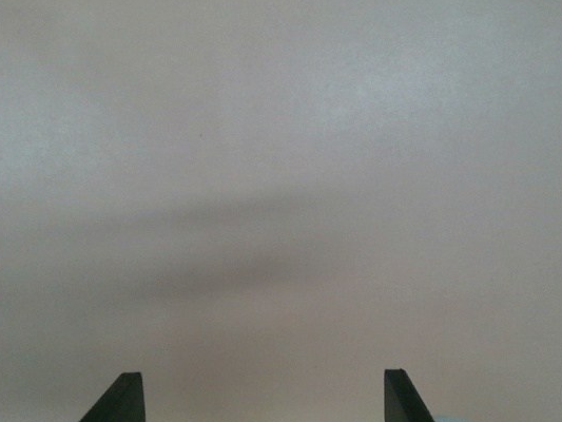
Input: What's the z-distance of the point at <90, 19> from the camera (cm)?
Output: Depth: 60.0 cm.
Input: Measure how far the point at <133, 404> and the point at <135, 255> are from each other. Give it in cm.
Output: roughly 54.2 cm
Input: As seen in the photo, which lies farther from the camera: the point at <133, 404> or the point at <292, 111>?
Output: The point at <292, 111> is the farther one.
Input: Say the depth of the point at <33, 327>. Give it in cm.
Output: The point at <33, 327> sits about 68.5 cm away.
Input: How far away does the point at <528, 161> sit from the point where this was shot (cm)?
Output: The camera is 57.7 cm from the point at <528, 161>.
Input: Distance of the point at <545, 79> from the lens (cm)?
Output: I'd say 55.8 cm.
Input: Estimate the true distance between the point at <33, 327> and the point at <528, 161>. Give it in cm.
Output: Best guess: 82.5 cm.
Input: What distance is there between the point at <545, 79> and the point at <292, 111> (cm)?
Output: roughly 35.4 cm
